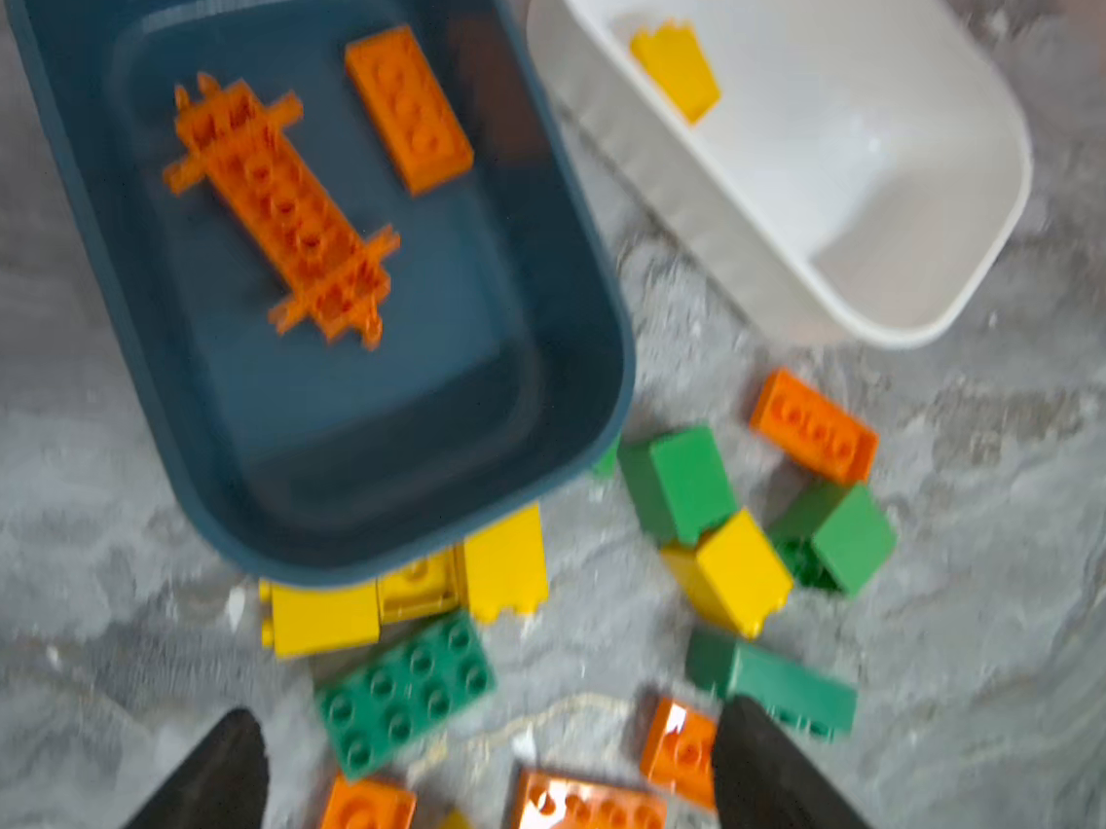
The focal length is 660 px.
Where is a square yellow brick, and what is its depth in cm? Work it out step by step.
Location: (737, 584)
Opposite edges: (706, 534), (763, 624)
Apparent span = √((763 − 706)² + (624 − 534)²) = 107 px
True span ≈ 4.4 cm
Depth = focal length × true span / apparent span = 660 × 4.4 / 107 = 27.1 cm
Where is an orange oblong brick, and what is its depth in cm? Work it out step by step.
Location: (802, 422)
Opposite edges: (760, 393), (870, 471)
Apparent span = √((870 − 760)² + (471 − 393)²) = 135 px
True span ≈ 7.0 cm
Depth = focal length × true span / apparent span = 660 × 7.0 / 135 = 34.2 cm
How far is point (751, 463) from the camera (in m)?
0.325
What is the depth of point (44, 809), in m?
0.228
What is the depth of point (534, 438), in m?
0.280
